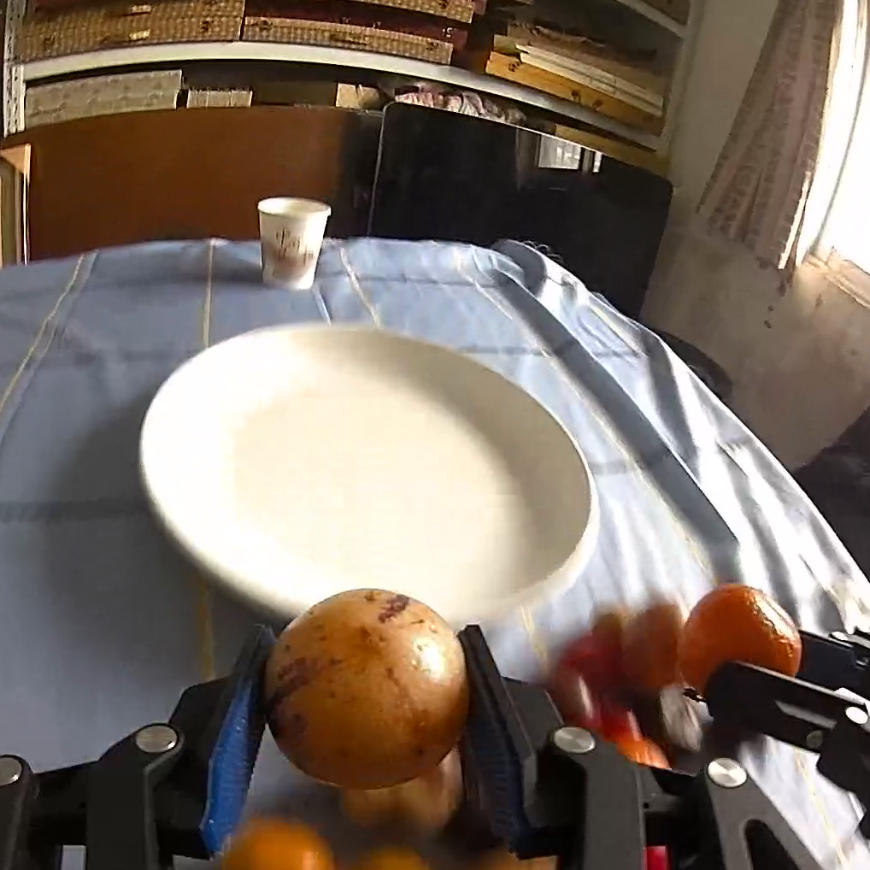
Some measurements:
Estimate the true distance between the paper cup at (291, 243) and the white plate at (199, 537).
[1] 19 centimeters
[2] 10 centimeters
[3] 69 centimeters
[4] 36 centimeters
[4] 36 centimeters
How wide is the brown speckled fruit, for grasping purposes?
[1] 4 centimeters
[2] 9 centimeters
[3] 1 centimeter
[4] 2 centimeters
[1] 4 centimeters
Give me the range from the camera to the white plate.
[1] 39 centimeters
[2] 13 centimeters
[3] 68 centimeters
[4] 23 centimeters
[4] 23 centimeters
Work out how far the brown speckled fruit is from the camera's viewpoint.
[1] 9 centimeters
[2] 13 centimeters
[1] 9 centimeters
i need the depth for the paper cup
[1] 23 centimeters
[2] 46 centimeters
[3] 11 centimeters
[2] 46 centimeters
